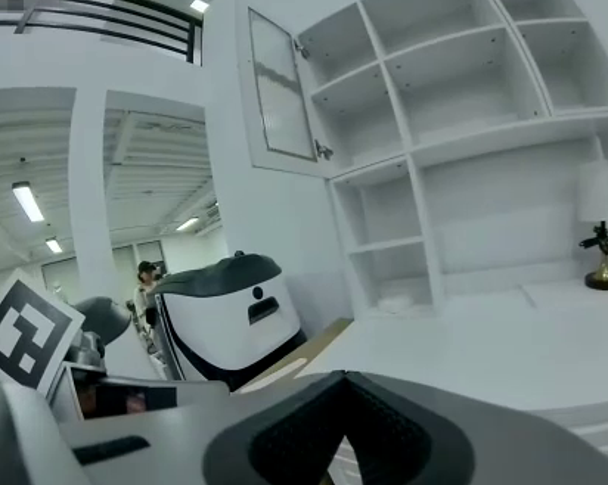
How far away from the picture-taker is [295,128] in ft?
2.236

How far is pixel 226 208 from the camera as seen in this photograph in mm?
1732

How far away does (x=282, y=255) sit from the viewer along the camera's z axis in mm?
1392

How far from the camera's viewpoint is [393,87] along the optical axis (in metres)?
0.606

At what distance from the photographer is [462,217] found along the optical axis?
719 millimetres

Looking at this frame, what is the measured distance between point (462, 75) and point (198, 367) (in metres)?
1.548

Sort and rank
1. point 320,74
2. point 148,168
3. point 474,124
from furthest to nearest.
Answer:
point 148,168 > point 320,74 > point 474,124

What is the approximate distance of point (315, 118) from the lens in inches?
30.61

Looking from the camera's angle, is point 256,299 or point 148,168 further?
point 148,168

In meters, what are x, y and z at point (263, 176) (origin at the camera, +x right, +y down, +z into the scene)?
(-0.259, -0.417, 1.408)

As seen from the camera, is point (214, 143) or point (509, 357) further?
point (214, 143)

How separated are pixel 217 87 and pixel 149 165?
204.9cm

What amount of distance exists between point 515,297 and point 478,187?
42.2 cm

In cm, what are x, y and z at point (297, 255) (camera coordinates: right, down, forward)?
(-4.0, 7.6, 130.7)

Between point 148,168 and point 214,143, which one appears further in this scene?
point 148,168

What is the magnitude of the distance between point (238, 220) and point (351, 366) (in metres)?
1.386

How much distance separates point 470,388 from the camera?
0.279 meters

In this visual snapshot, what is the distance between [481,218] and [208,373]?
3.994ft

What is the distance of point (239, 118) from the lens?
59.21 inches

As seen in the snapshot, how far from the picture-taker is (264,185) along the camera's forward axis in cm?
140.9

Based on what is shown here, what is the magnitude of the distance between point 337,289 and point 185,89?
7.044ft

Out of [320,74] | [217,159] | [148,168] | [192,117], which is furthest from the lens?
[148,168]

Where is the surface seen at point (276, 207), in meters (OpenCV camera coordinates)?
(-0.166, -0.214, 1.366)
